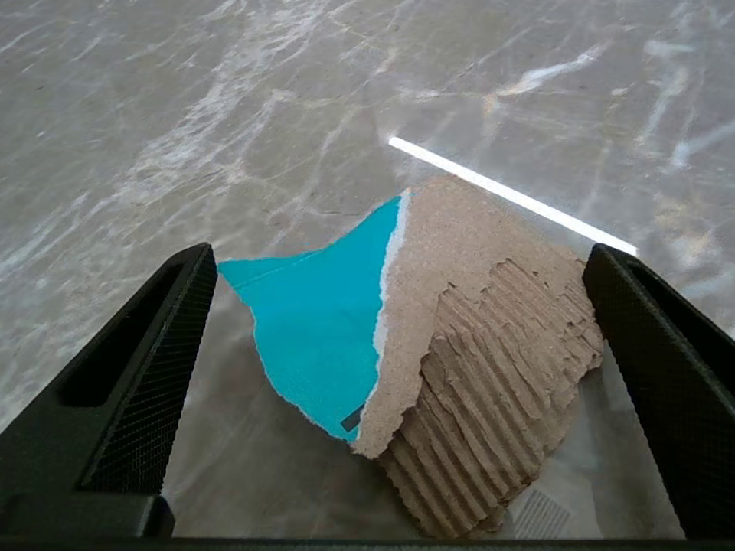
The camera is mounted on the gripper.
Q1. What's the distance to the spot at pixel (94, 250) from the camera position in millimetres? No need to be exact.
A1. 164 millimetres.

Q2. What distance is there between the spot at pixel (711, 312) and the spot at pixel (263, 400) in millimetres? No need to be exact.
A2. 119 millimetres.

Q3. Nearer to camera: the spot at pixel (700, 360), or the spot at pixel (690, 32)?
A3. The spot at pixel (700, 360).

